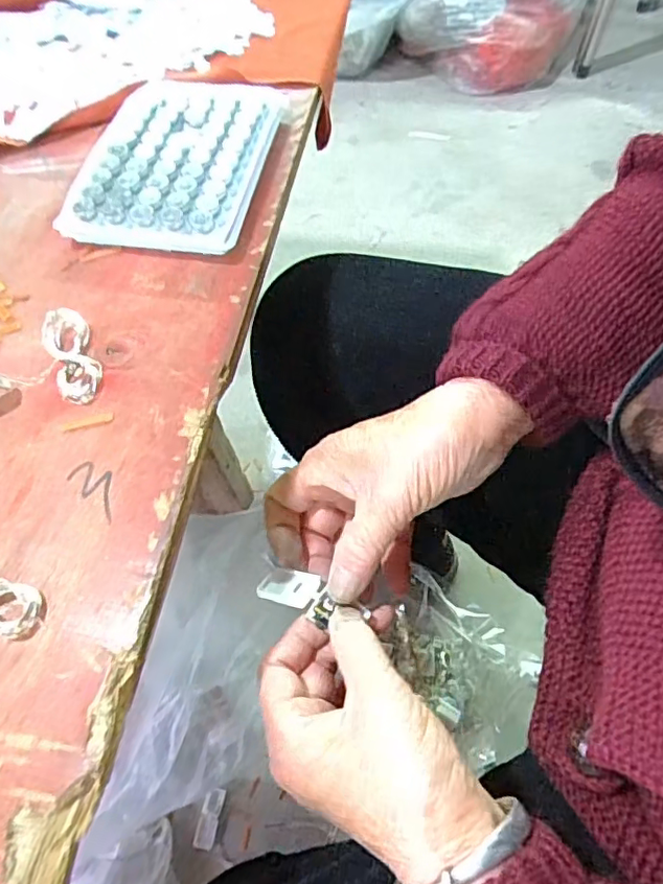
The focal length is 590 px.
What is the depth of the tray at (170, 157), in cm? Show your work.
Edge pixels: (55, 229), (284, 97)
Physical span ≈ 14.8 cm
Apparent span = sqrt((284 - 55)^2 + (229 - 97)^2) = 264 px
Depth = focal length * physical span / apparent span = 590 * 14.8 / 264 = 33.1 cm
